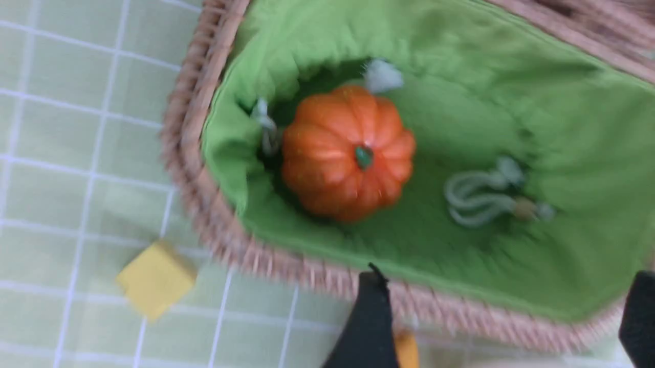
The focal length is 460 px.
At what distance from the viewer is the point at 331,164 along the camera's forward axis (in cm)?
26.1

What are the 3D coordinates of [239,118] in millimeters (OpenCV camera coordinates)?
(-48, -38, 242)

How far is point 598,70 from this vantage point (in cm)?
22.8

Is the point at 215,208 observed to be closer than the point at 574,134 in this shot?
Yes

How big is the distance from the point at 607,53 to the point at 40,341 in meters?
0.363

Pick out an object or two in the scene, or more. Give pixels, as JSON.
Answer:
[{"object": "pale cord", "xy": [480, 199]}]

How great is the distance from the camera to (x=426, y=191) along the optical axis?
0.331 m

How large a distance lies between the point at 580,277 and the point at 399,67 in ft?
0.546

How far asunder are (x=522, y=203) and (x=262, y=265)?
21.1 cm

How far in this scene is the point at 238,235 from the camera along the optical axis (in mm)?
192

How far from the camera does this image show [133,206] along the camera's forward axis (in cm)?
30.1

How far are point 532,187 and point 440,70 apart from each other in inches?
4.28

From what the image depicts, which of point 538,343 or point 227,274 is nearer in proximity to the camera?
point 538,343

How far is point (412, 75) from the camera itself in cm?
30.6

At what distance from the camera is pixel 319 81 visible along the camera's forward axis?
0.301 meters

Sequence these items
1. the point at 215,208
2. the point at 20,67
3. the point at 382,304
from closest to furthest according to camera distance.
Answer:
1. the point at 382,304
2. the point at 215,208
3. the point at 20,67

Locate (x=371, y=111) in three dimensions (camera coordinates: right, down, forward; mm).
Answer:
(24, -47, 273)

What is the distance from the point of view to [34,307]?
29.3 cm
